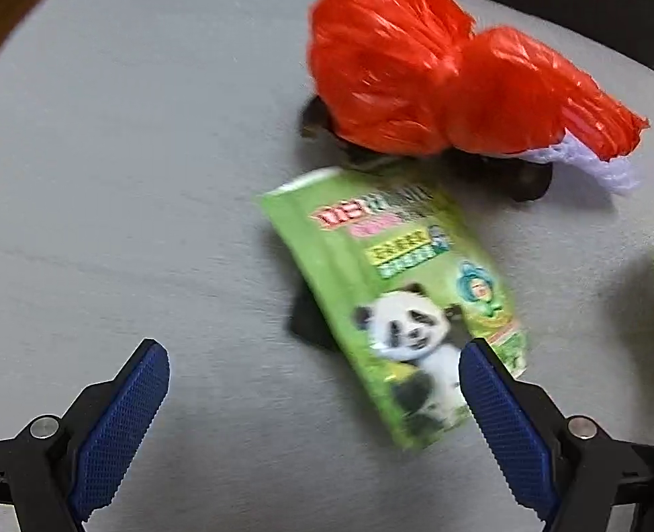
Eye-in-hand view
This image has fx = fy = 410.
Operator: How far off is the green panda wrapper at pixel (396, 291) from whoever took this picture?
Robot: 15.2 cm
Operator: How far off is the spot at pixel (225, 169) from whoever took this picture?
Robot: 19.9 cm
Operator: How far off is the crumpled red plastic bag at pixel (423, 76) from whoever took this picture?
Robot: 12.5 cm
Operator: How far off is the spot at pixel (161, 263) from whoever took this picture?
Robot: 18.0 cm
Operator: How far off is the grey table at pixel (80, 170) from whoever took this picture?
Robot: 19.2 cm
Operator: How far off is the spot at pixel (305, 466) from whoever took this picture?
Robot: 15.7 cm
